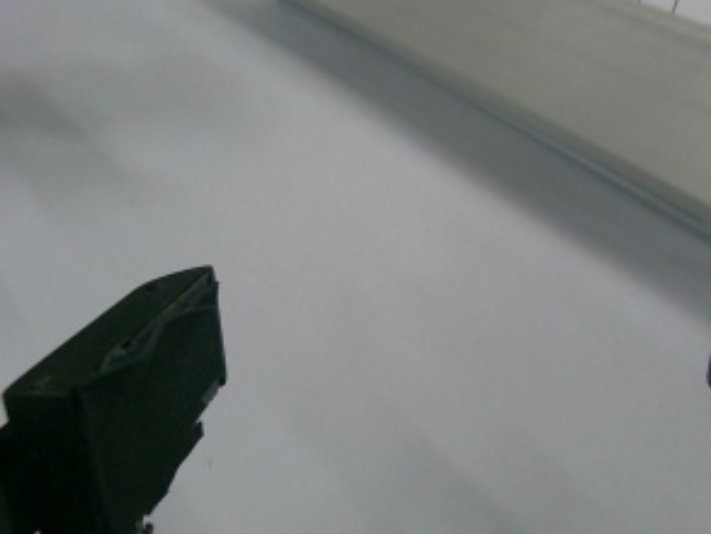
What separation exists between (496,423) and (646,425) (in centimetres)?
5.1

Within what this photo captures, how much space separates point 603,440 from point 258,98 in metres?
0.256

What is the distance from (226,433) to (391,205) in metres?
0.122

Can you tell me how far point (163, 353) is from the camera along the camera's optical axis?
7.5 cm

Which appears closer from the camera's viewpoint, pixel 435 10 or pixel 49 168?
pixel 49 168

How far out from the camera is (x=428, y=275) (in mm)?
219

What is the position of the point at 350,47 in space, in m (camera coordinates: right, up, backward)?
(-0.002, 0.143, -0.342)

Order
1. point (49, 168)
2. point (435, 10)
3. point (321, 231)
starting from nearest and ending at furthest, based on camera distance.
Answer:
point (321, 231) → point (49, 168) → point (435, 10)

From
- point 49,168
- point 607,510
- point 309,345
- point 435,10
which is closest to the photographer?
point 607,510

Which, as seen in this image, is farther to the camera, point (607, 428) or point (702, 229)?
point (702, 229)

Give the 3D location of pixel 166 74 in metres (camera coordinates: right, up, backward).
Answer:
(-0.117, 0.121, -0.341)

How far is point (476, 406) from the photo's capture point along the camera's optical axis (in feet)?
0.595

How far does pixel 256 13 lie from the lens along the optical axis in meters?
0.385

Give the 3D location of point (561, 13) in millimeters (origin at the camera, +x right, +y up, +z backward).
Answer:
(132, 163, -321)

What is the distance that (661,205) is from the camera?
0.732 feet

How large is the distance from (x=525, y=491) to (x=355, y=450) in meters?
0.056

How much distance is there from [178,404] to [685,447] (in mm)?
163

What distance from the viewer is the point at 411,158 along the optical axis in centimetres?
26.7

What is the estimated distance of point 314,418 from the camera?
0.186 metres

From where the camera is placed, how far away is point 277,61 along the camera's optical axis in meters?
0.340

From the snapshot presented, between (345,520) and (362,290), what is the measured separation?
0.088 m

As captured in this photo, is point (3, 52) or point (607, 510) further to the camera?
point (3, 52)

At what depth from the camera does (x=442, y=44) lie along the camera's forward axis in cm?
30.7
